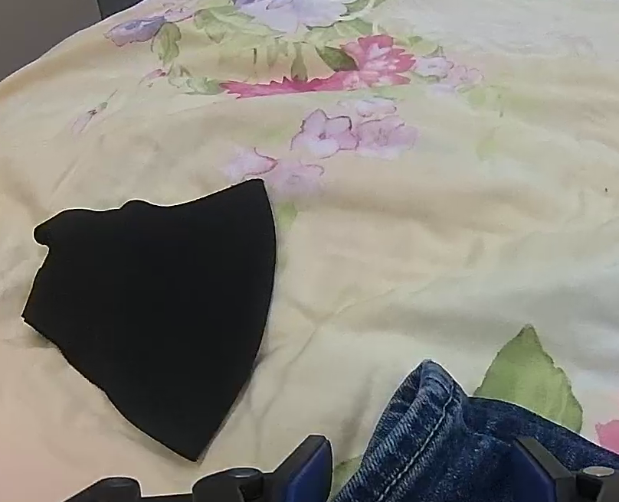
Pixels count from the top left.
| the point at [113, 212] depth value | 26.3 cm. |
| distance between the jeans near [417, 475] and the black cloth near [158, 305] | 12.5 cm. |
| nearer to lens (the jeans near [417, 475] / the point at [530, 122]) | The jeans near [417, 475]. |
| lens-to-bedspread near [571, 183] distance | 24.4 cm. |
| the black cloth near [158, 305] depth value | 22.4 cm. |
